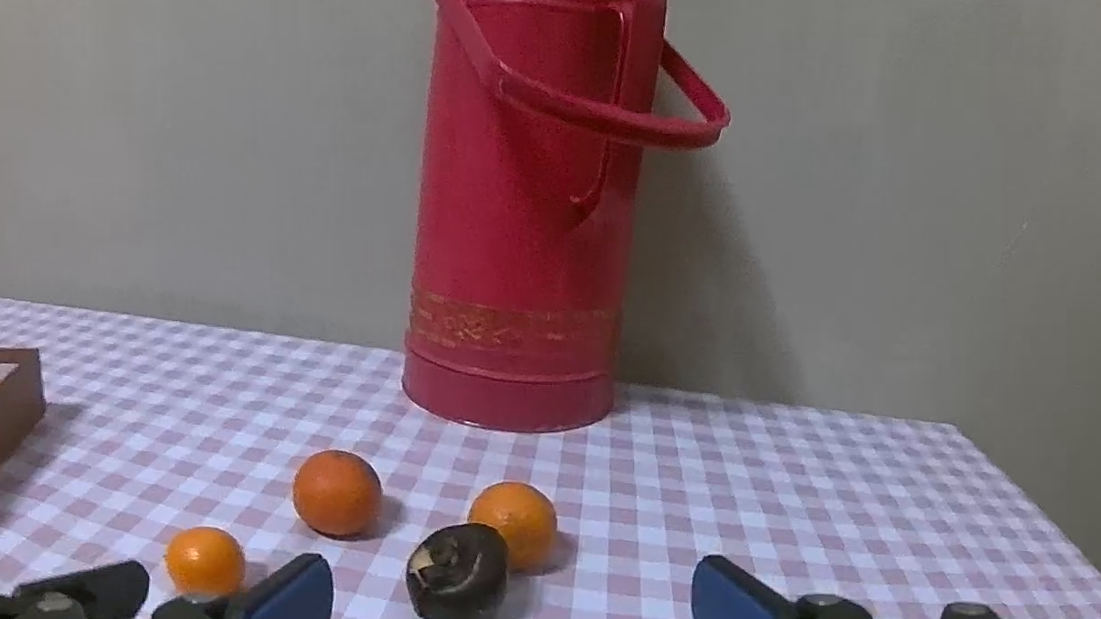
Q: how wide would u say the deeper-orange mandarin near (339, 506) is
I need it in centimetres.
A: approx. 4.2 centimetres
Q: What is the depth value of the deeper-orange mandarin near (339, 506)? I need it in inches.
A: approx. 11.4 inches
